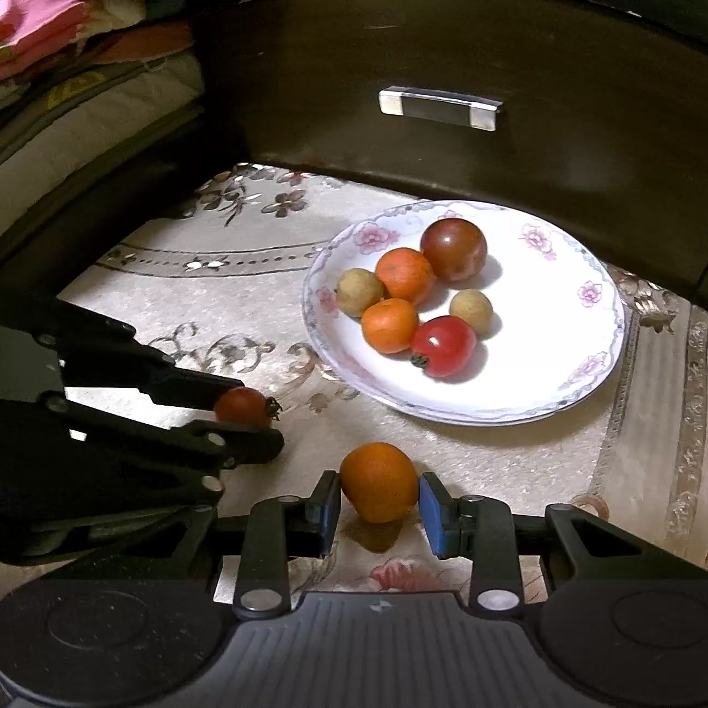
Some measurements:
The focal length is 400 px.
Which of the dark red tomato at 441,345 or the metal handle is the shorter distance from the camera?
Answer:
The dark red tomato.
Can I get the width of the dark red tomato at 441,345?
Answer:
Approximately 3.0 centimetres.
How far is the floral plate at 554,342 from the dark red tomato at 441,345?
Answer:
Approximately 7.2 centimetres.
